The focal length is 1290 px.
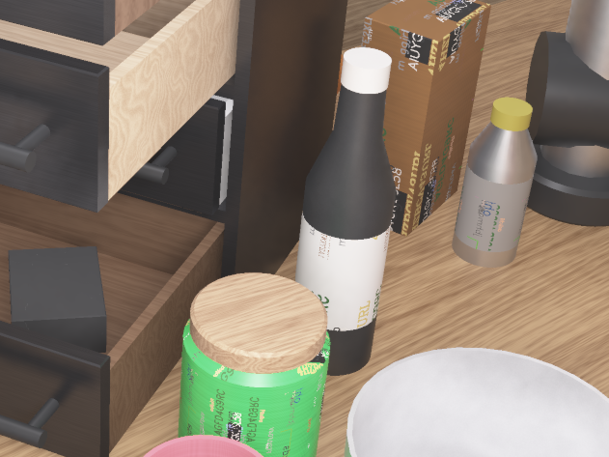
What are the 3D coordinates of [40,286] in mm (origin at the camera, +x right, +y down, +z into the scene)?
(-181, 40, 884)

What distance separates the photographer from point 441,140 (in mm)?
1047

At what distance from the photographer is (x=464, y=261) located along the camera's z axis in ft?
3.41

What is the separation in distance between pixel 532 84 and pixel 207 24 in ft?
1.42

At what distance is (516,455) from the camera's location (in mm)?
824

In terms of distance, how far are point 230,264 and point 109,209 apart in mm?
117

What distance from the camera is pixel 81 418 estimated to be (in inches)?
30.52

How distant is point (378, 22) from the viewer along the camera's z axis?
98.4 centimetres

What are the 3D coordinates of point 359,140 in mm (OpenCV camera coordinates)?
(35, -55, 817)

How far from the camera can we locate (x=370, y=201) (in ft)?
2.72

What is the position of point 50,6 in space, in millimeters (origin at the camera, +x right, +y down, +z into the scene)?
(-125, -109, 635)

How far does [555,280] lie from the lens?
3.372 feet

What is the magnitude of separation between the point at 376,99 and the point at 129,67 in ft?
0.60

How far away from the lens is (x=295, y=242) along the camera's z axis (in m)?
1.03

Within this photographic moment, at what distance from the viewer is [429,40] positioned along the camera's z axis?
38.03 inches
